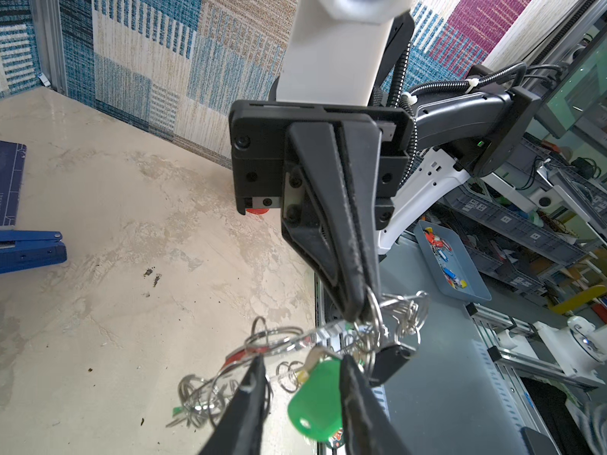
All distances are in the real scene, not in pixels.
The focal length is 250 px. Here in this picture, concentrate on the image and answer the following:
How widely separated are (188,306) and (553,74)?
2.402ft

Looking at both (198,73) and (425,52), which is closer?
(425,52)

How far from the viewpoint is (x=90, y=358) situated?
0.318 metres

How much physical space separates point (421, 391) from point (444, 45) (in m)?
0.689

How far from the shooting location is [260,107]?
125mm

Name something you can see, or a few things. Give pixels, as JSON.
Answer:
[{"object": "split ring", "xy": [375, 311]}]

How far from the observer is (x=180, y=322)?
39.1cm

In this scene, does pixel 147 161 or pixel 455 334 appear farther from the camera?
pixel 455 334

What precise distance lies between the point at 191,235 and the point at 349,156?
46.2 cm

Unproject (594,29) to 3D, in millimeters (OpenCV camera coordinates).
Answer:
(610, -389, 528)

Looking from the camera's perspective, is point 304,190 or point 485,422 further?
point 485,422

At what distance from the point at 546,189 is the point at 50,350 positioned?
1004mm

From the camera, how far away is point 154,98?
25.68 inches

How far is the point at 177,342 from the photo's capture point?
0.373m

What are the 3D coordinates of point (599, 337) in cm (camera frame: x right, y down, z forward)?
(85.3, 29.5, 75.3)

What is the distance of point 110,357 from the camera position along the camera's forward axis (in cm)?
32.6

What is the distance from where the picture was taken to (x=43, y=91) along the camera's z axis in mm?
568

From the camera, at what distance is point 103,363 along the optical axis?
0.321 meters
